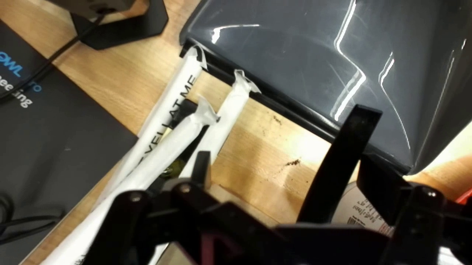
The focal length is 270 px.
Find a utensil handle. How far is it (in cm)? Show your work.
Location: (339, 165)
Opposite edges: (323, 159), (352, 173)
Span in the image = √((352 - 323)² + (173 - 159)²) = 32 px
True span ≈ 1.7 cm
Depth = focal length · true span / span in the image = 270 · 1.7 / 32 = 14.3 cm
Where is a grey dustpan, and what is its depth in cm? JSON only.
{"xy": [313, 56], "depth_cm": 21.7}
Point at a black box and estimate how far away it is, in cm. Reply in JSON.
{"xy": [44, 147], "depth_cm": 18.5}
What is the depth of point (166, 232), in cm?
11.2
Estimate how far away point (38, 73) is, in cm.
18.2
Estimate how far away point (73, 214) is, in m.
0.204
